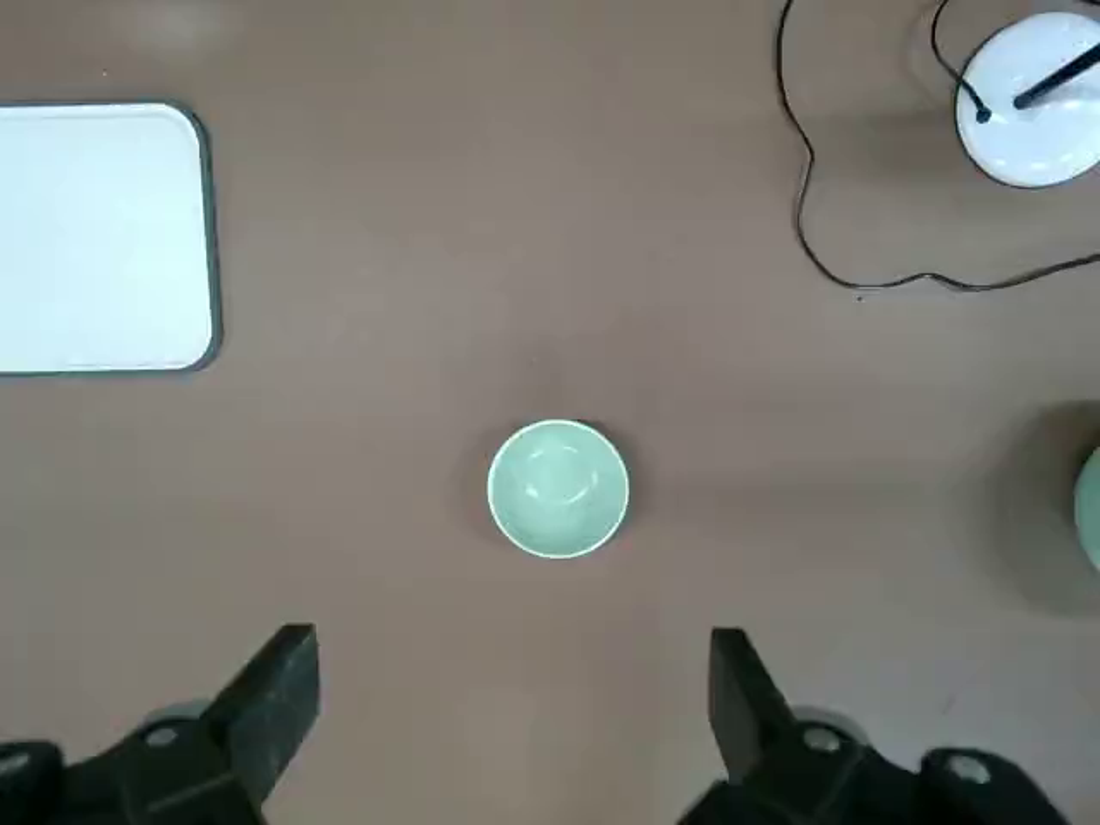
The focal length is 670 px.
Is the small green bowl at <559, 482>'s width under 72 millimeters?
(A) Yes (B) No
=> B
